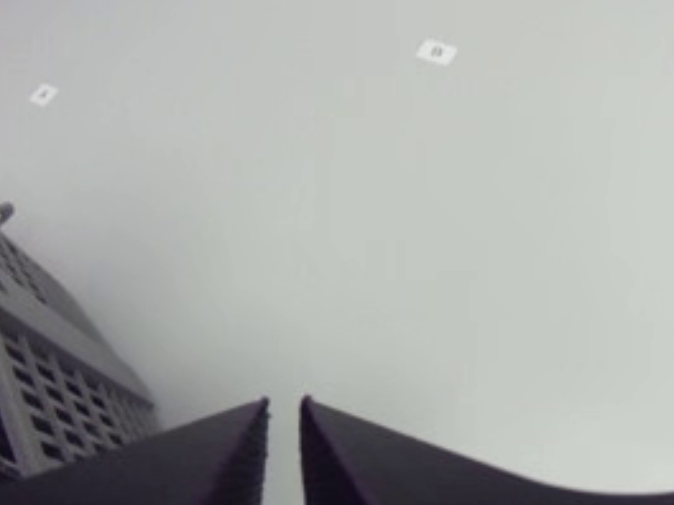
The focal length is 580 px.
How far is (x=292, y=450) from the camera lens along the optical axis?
20.5 cm

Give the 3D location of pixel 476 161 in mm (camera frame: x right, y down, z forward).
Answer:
(62, -40, 251)

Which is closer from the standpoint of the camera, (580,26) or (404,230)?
(404,230)

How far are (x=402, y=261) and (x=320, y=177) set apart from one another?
0.06 metres

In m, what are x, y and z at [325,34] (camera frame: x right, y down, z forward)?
(-0.005, -0.120, 0.303)

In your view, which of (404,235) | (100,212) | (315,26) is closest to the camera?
(404,235)

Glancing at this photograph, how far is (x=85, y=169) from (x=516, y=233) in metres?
0.21

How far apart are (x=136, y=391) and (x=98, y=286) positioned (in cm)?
7.3

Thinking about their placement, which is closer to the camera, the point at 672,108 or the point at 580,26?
the point at 672,108

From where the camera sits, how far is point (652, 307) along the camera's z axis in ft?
0.69

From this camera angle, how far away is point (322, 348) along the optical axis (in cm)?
22.1

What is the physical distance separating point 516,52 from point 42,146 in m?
0.27

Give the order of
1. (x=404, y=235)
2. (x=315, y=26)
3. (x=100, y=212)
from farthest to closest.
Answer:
(x=315, y=26) → (x=100, y=212) → (x=404, y=235)

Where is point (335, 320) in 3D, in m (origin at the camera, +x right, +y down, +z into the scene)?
(0.000, 0.026, 0.226)

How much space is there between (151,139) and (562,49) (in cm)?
22.0

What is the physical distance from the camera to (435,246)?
0.772 ft

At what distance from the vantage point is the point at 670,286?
21.2cm

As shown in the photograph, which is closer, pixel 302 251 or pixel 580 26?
pixel 302 251

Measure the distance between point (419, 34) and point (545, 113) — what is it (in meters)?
0.08

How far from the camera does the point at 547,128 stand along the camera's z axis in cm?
25.5

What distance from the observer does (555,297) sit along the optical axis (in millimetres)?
218

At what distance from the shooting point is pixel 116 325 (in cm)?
23.8

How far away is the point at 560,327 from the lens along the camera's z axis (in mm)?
212
